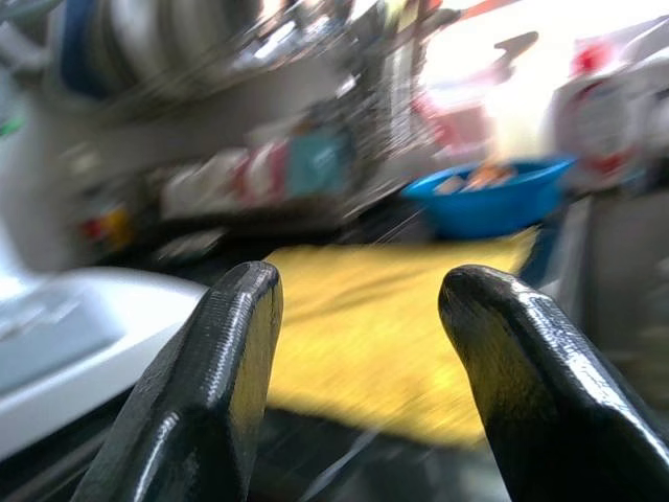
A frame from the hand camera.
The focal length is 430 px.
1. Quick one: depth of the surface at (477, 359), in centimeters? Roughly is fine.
8 cm or so.
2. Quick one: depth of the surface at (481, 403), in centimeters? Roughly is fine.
8 cm or so.
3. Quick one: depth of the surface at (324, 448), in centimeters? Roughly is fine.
19 cm or so.
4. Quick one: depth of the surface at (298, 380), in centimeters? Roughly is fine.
25 cm or so.
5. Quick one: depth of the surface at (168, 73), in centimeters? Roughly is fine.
60 cm or so.
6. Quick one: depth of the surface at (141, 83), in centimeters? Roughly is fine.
64 cm or so.
